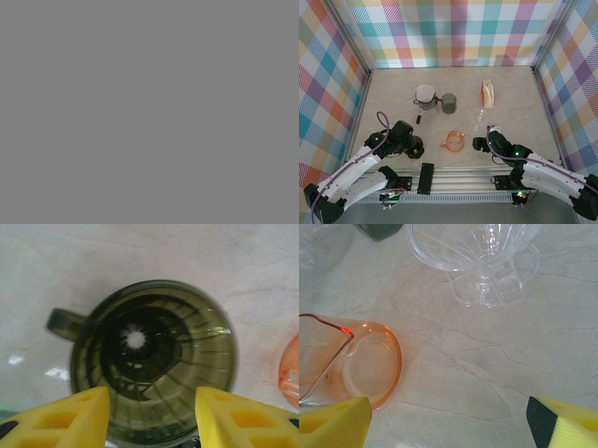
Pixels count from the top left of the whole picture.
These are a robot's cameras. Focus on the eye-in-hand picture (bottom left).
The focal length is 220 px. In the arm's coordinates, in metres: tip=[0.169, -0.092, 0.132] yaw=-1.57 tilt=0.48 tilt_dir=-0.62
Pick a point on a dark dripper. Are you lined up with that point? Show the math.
Dark dripper: pixel (153, 349)
Spot straight below the gripper: (117, 347)
Error right in the image ≈ 0.034 m
Error up in the image ≈ -0.003 m
Image right, in the arm's axes = (cos(yaw), sin(yaw)) = (cos(-1.57), sin(-1.57)) = (0.001, -1.000)
Image up, in the arm's axes = (-sin(yaw), cos(yaw)) = (1.000, 0.001)
Move = error right × image right + error up × image up = 0.034 × (0.001, -1.000) + (-0.003) × (1.000, 0.001) = (-0.003, -0.034) m
New position = tip + move = (0.169, -0.092) + (-0.003, -0.034) = (0.166, -0.126) m
Distance to move = √((-0.003)² + (-0.034)²) = 0.034 m
Lined up (within 0.02 m)? 0.034 ≥ 0.02, so no
